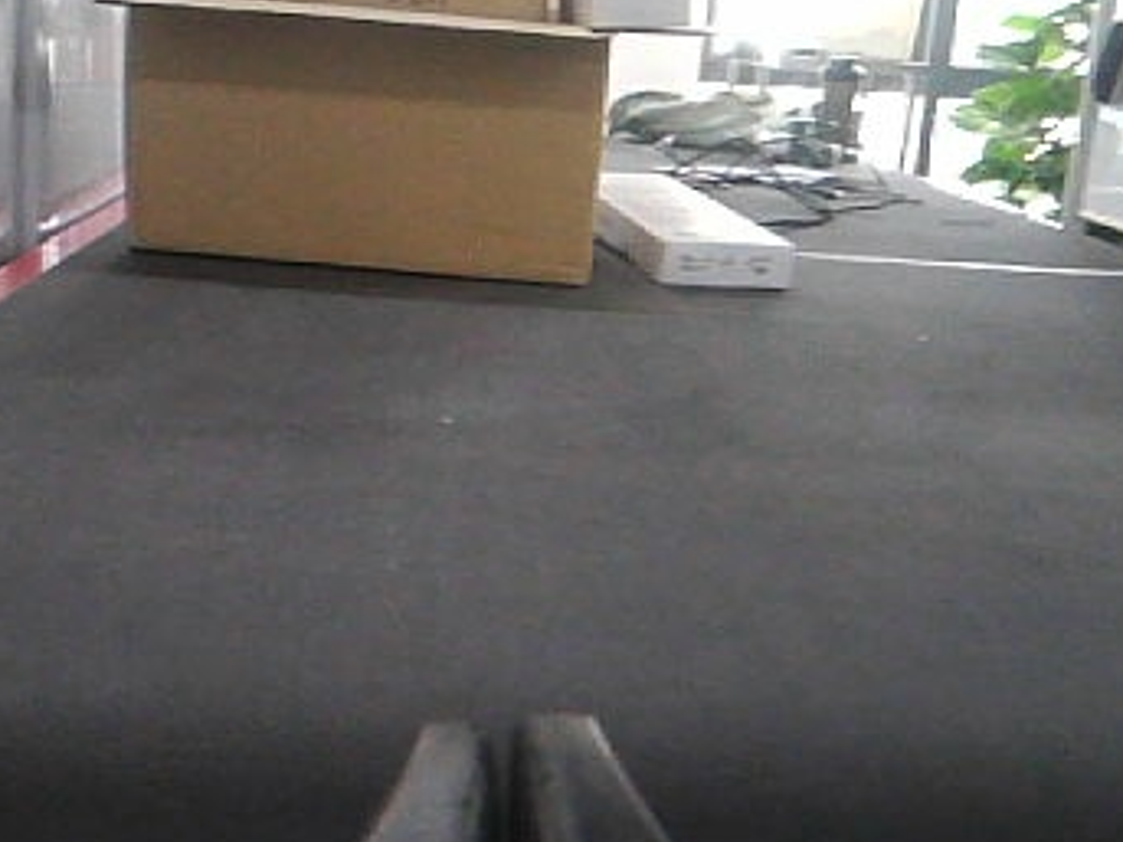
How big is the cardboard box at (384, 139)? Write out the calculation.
Real span ~ 44.1 cm
Endpoints: (125, 118), (599, 158)
Span in the image = sqrt((599 - 125)**2 + (158 - 118)**2) = 476 px
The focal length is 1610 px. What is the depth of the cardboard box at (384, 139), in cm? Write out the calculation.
Depth = focal length * real span / span in the image = 1610 * 44.1 / 476 = 149.2 cm
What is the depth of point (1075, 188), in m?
2.371
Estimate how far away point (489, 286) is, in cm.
152.1
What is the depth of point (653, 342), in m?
1.319
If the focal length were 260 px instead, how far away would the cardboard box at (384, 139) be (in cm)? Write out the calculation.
Depth = focal length * real span / span in the image = 260 * 44.1 / 476 = 24.1 cm
